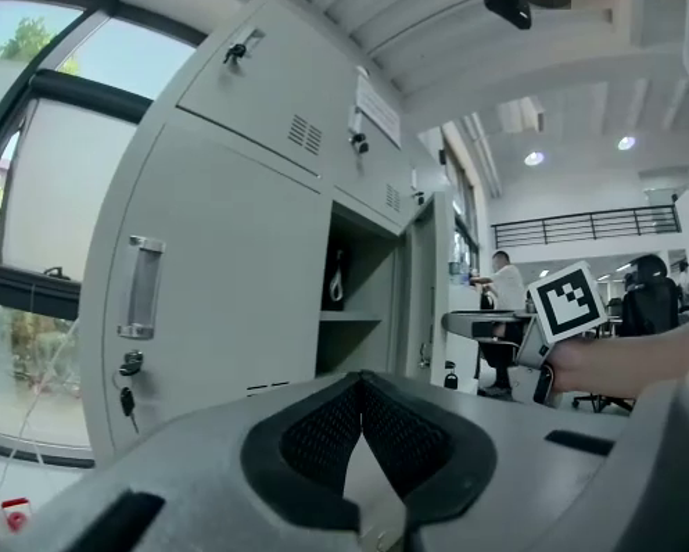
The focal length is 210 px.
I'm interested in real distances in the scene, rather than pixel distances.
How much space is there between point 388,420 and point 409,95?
2.134 metres

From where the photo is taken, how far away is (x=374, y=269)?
0.595 meters

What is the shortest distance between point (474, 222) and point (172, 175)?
5.964m

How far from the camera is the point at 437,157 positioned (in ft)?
7.181

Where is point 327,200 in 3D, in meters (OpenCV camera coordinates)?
(-0.031, -0.139, 0.371)

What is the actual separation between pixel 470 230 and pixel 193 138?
17.497 ft

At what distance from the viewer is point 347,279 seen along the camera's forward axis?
0.650m

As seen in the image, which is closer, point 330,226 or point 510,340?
point 510,340

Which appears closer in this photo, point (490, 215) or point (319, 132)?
point (319, 132)

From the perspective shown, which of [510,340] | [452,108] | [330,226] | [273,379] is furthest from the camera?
[452,108]

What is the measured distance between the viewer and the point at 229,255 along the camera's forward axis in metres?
0.249

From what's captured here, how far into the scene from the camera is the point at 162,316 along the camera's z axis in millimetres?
191

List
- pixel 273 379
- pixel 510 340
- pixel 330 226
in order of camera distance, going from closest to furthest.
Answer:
pixel 510 340, pixel 273 379, pixel 330 226

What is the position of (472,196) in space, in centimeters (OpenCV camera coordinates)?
(344.5, -215.0, 490.5)

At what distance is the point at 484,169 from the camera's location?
175.73 inches

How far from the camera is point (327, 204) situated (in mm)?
370

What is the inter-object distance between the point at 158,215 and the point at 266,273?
15.5 cm

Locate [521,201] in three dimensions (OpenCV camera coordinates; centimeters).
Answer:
(478.4, -198.2, 442.1)

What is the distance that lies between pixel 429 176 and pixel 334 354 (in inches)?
29.50

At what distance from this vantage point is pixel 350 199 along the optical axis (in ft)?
1.360

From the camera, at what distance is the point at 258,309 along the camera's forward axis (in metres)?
0.275

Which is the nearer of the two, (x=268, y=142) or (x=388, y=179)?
(x=268, y=142)

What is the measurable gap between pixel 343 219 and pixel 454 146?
4911 millimetres
